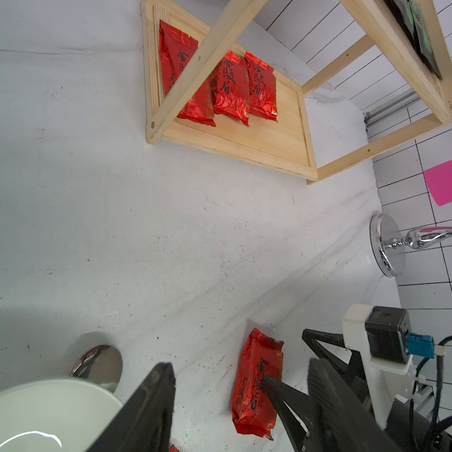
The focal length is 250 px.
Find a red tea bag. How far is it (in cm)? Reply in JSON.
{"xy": [263, 82], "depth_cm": 37.0}
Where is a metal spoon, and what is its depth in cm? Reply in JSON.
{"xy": [98, 366], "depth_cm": 18.9}
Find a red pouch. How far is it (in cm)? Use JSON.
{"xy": [261, 358], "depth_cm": 28.7}
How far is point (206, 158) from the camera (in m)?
0.331
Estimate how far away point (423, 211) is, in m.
0.679
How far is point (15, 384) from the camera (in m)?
0.174
